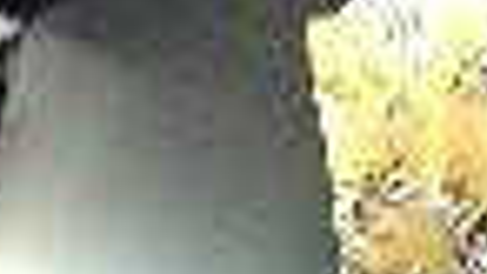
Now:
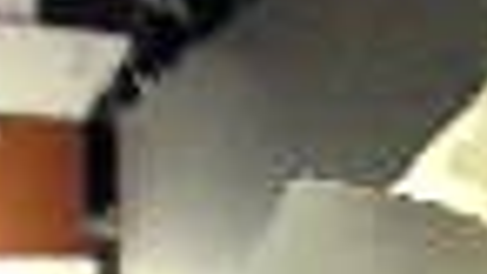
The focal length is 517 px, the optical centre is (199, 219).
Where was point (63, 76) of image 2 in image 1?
out of view
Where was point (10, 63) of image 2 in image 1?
out of view
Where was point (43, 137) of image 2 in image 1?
out of view
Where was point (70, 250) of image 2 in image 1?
out of view
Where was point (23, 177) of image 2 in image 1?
out of view
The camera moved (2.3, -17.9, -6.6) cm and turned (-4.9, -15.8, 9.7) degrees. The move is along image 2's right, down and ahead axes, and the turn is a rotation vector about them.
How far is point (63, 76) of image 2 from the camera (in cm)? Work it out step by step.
Same point in image 1: out of view, so can't triangulate
Estimated depth ≈ 325.8 cm
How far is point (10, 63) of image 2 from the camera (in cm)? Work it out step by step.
Same point in image 1: out of view, so can't triangulate
Estimated depth ≈ 309.3 cm
